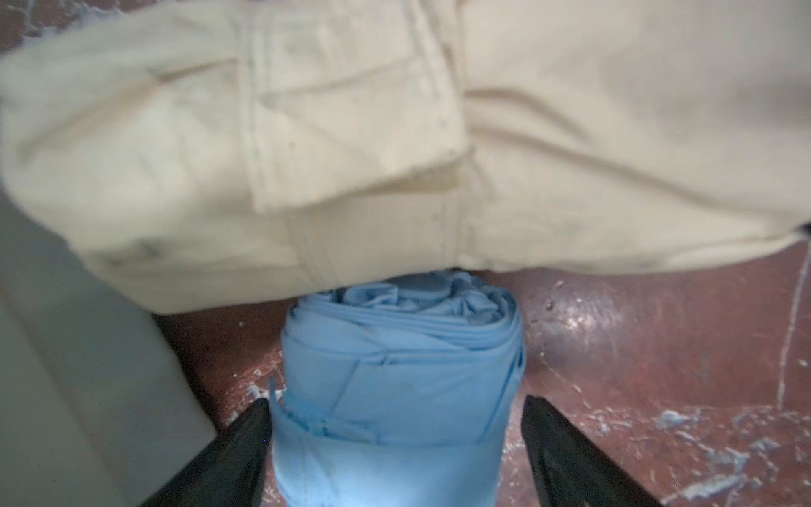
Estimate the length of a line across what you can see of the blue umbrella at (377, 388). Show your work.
Real span ≈ 6.2 cm
Edge pixels: (286, 388), (517, 388)
Apparent span = 517 - 286 = 231 px
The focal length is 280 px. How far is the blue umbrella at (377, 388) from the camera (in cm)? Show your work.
Depth = focal length * real span / apparent span = 280 * 6.2 / 231 = 7.5 cm
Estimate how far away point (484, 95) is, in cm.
4.3
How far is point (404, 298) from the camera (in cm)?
7.4
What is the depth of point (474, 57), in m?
0.042
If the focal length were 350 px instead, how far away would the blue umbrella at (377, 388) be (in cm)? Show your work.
Depth = focal length * real span / apparent span = 350 * 6.2 / 231 = 9.4 cm
